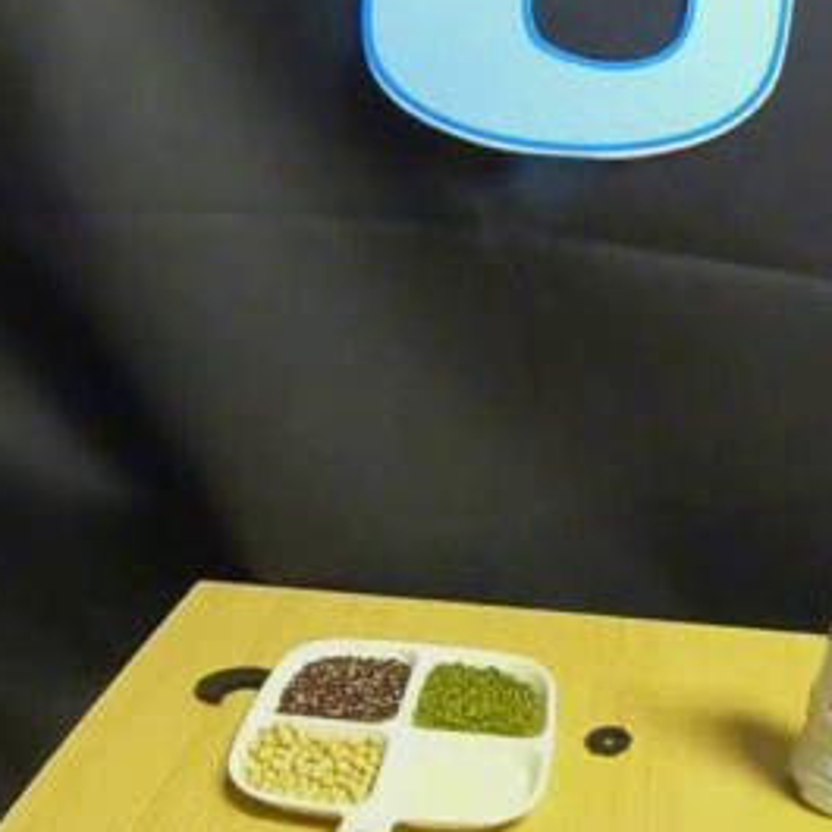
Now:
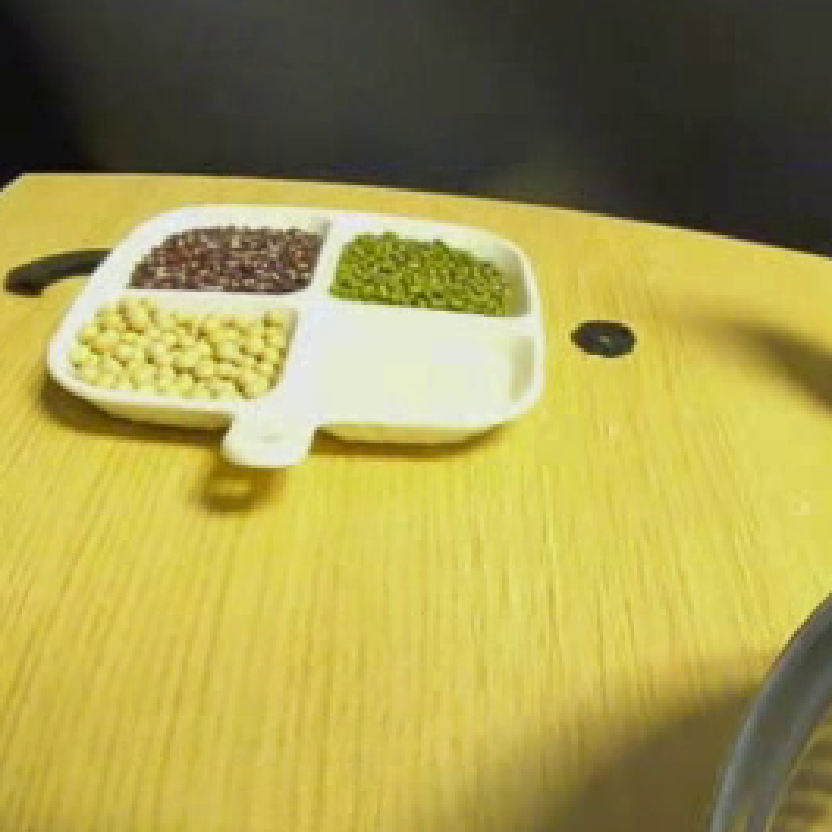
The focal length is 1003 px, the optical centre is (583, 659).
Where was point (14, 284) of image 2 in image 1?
[201, 691]
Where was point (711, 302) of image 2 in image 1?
[697, 695]
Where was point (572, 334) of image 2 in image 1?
[584, 740]
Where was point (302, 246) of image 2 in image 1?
[397, 675]
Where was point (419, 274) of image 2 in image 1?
[475, 699]
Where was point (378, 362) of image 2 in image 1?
[439, 775]
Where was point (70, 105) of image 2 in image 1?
[229, 538]
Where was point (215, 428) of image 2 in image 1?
[331, 821]
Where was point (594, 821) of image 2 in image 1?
out of view
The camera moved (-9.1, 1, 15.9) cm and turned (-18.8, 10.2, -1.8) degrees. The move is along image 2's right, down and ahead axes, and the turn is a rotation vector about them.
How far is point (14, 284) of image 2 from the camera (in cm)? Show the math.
Match in image 1: (201, 691)
Lens distortion: too large to triangulate
Depth ~ 31.5 cm
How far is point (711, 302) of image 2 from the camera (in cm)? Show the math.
Match in image 1: (697, 695)
Lens distortion: too large to triangulate
Depth ~ 42.9 cm
